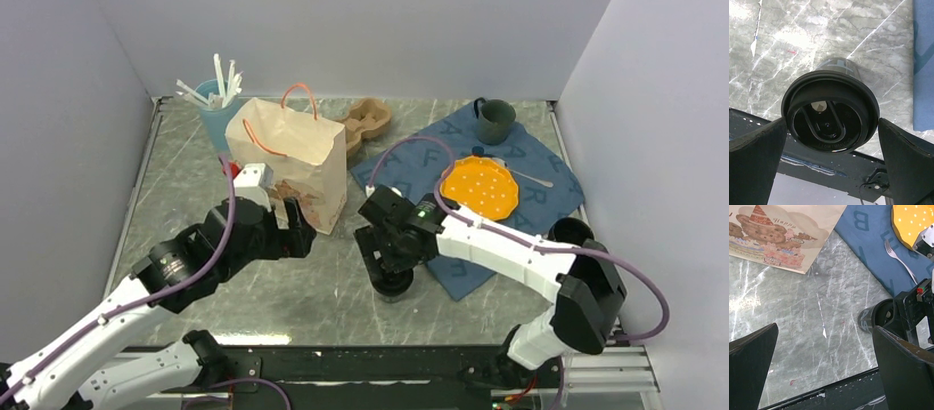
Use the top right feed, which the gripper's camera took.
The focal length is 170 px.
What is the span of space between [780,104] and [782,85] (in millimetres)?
36

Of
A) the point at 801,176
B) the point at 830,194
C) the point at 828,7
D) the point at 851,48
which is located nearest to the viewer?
the point at 828,7

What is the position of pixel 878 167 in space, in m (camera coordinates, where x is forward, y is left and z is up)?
(0.323, -0.092, -0.126)

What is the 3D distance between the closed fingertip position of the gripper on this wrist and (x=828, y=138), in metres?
0.017

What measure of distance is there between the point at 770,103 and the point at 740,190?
20.0 centimetres

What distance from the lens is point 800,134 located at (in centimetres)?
15.7

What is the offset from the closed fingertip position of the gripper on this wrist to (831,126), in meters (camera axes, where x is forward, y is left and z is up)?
(0.001, 0.000, -0.004)

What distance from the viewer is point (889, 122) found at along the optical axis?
0.427 ft

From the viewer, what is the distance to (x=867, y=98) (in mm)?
140

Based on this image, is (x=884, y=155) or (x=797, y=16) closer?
(x=884, y=155)

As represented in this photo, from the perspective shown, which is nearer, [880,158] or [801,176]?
[880,158]

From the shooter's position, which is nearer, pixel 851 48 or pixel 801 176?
pixel 851 48

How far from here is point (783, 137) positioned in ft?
0.468

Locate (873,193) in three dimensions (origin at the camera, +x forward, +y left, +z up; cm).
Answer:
(35.9, -9.1, -19.7)

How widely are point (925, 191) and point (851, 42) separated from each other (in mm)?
181

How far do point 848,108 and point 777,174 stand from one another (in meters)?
0.295

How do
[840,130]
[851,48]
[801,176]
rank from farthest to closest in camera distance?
[801,176] → [851,48] → [840,130]

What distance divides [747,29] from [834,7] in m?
0.114

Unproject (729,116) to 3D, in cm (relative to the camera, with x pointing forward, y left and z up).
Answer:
(29.3, 17.5, -2.5)

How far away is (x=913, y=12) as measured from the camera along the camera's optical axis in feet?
0.585

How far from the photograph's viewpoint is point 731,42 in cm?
22.6

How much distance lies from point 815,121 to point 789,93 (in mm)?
33

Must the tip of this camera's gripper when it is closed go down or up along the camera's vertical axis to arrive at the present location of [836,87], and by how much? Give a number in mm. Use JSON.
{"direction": "up", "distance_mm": 30}

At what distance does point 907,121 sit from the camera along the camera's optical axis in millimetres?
263

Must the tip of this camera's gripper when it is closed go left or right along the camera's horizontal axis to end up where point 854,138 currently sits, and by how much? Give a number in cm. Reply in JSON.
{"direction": "right", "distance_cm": 2.0}

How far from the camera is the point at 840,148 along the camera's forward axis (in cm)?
15.8

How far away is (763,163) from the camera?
0.349 feet
